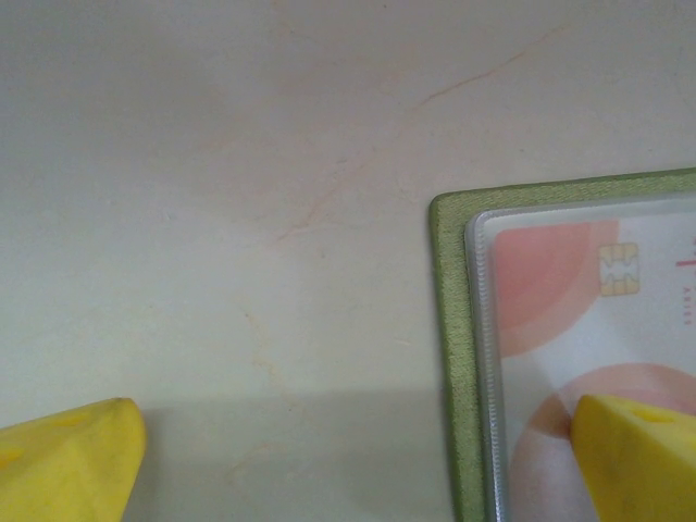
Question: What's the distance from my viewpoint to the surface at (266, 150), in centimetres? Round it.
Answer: 10 centimetres

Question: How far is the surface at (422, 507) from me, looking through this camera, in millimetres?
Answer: 103 millimetres

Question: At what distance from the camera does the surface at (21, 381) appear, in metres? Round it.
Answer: 0.10 metres

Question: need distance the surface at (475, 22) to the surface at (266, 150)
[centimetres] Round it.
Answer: 6 centimetres

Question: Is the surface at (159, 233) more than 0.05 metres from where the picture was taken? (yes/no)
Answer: yes

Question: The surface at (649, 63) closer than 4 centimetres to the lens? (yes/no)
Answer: no

